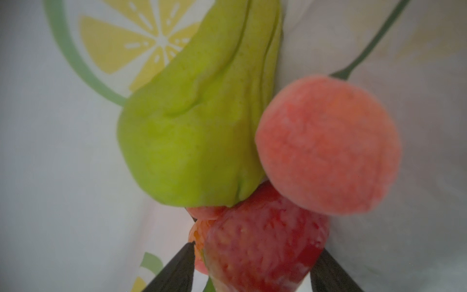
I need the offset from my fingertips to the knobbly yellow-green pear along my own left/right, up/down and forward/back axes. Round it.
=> Left 2 cm, then up 7 cm, then back 0 cm.
